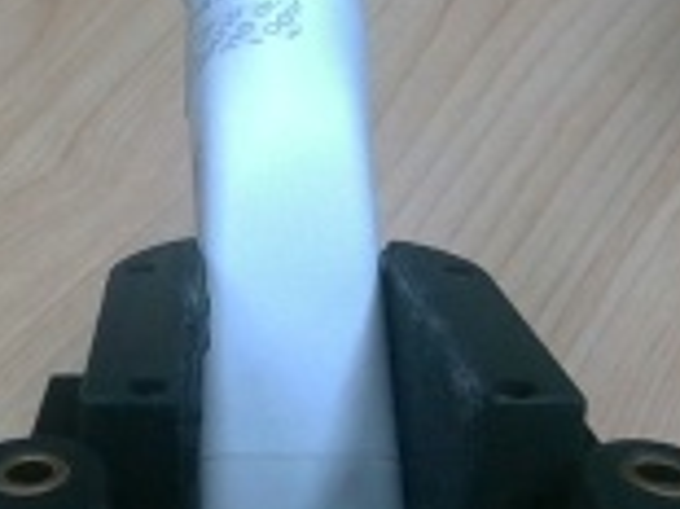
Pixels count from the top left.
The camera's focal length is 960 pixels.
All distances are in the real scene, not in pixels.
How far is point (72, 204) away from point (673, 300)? about 0.133 m
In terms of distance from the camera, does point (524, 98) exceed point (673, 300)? yes
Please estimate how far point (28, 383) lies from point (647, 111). about 0.155 m
